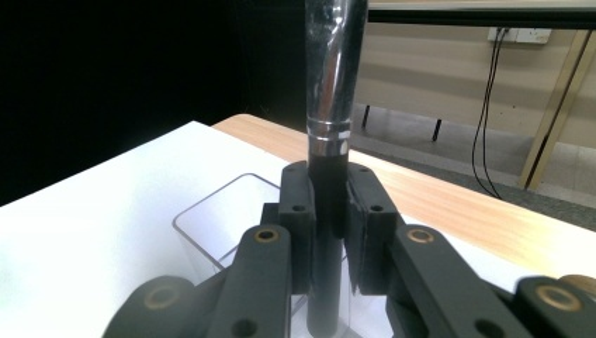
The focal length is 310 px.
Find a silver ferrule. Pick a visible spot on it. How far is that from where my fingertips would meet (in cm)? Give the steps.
Where the fingertips would meet: pixel (321, 186), depth ≈ 11.2 cm
Silver ferrule: pixel (329, 97), depth ≈ 7.4 cm
Forward = object depth - fingertip depth = 7.4 - 11.2 = -3.8 cm
Right of the fingertips ≈ -0.1 cm
Down from the fingertips ≈ -2.4 cm
Distance = √(forward² + right² + down²) = √((-3.8)² + (-0.1)² + (-2.4)²) = 4.5 cm
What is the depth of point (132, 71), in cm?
72.0
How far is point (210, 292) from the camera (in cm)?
6.0
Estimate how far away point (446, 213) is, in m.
0.32
